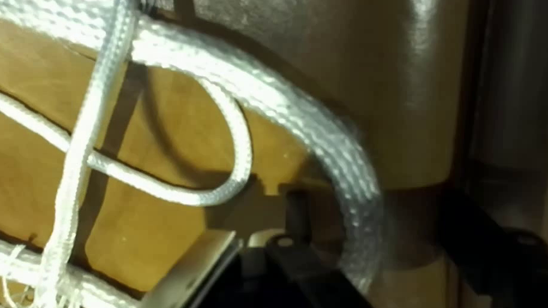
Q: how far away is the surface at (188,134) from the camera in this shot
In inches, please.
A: 6.3 in
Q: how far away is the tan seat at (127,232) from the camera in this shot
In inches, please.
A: 6.8 in
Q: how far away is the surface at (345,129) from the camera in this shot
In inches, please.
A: 5.7 in
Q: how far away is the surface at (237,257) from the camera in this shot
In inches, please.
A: 4.6 in
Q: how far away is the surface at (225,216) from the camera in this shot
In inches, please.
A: 6.6 in
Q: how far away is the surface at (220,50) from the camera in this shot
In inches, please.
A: 5.6 in
